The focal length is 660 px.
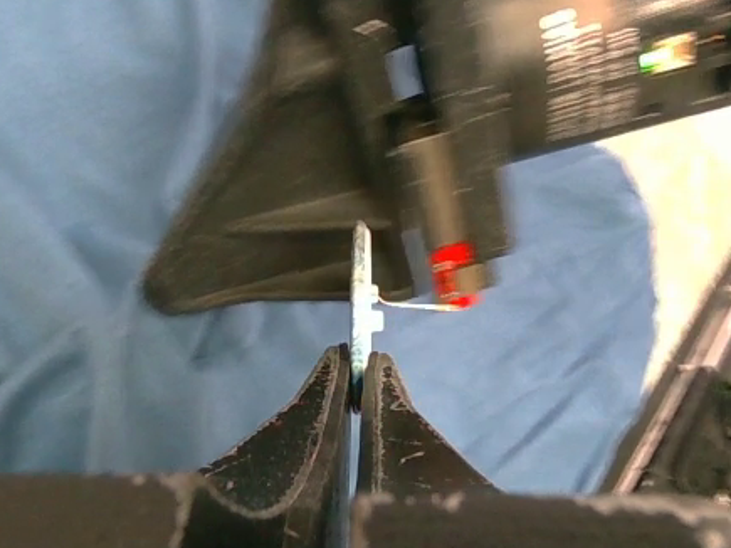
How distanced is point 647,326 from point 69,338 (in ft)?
1.226

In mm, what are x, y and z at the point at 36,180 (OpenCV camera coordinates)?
(-126, -36, 256)

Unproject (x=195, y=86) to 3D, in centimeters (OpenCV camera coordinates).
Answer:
(-7.8, -8.6, 30.8)

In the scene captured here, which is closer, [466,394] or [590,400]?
[466,394]

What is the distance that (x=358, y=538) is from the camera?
0.107ft

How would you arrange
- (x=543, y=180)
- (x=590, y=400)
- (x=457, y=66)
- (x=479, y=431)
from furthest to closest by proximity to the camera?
1. (x=543, y=180)
2. (x=590, y=400)
3. (x=479, y=431)
4. (x=457, y=66)

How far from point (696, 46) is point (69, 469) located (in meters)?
0.221

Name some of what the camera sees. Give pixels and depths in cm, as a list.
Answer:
- brooch (358,284): 13.2 cm

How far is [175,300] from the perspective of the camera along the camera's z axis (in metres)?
0.187

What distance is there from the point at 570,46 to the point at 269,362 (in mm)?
193

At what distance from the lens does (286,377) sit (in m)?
0.288

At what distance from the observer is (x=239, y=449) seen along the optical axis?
0.091 m

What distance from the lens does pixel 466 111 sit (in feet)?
0.426

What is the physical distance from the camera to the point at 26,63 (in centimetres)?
27.0

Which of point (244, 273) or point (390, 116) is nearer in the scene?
point (390, 116)

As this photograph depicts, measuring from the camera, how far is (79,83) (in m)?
0.281

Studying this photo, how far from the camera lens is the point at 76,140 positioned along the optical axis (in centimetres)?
27.1

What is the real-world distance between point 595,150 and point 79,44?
35.4cm
